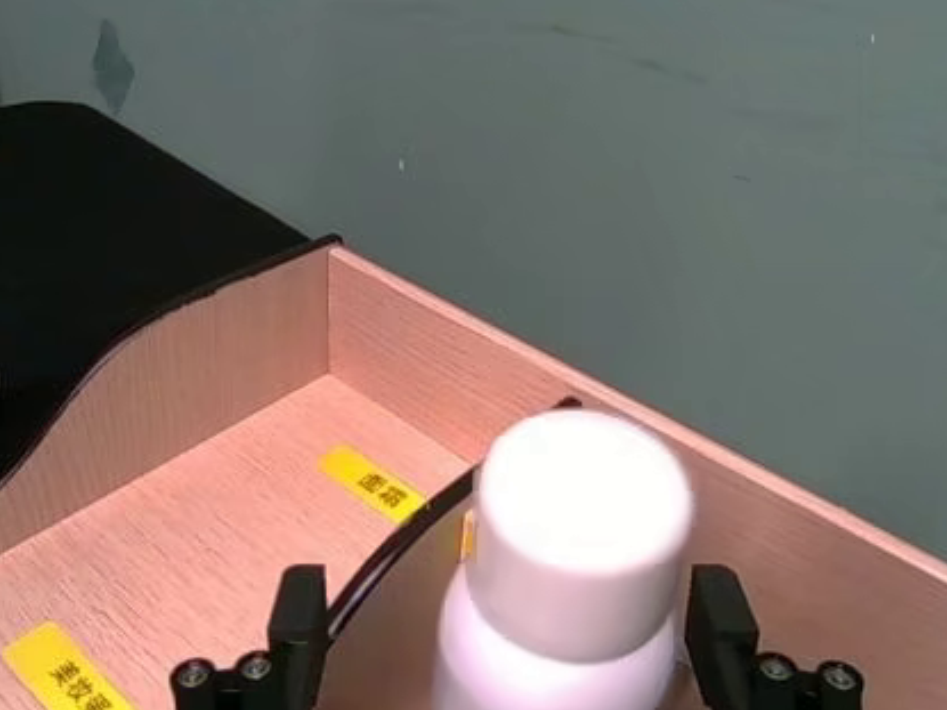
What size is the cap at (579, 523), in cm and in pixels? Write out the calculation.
Actual size ≈ 4.0 cm
Edges: (553, 657), (602, 413)
Size in the image = sqrt((602 - 553)^2 + (657 - 413)^2) = 249 px
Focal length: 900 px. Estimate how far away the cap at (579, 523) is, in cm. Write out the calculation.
Depth = focal length * actual size / size in the image = 900 * 4.0 / 249 = 14.5 cm
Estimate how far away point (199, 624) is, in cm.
24.2
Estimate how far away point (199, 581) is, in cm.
25.3
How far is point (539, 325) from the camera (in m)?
0.494
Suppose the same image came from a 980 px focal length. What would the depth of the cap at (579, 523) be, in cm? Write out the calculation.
Depth = focal length * actual size / size in the image = 980 * 4.0 / 249 = 15.7 cm
